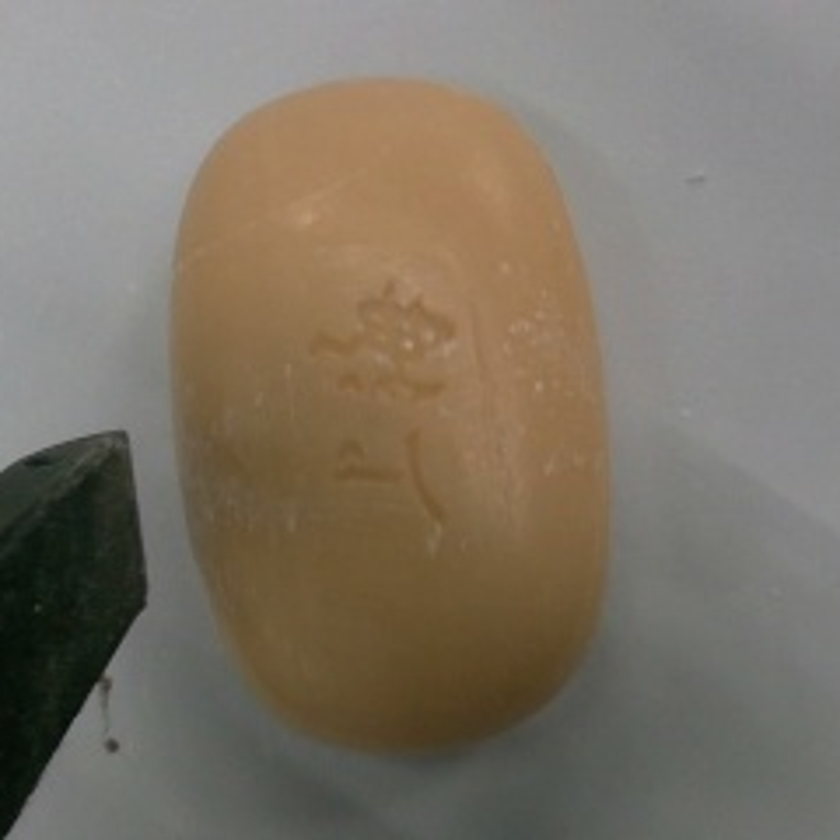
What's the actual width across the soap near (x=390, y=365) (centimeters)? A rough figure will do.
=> About 5 cm
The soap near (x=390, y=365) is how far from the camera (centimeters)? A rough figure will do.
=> About 9 cm
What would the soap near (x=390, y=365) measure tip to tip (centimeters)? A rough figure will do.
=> About 9 cm
